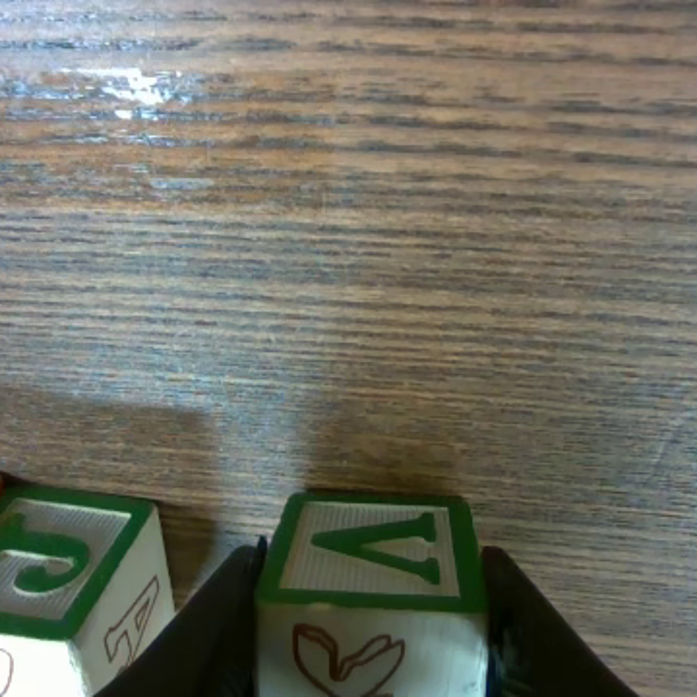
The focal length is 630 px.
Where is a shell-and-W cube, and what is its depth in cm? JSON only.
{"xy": [370, 587], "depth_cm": 8.1}
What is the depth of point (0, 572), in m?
0.096
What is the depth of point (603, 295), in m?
0.084
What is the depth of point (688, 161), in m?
0.075
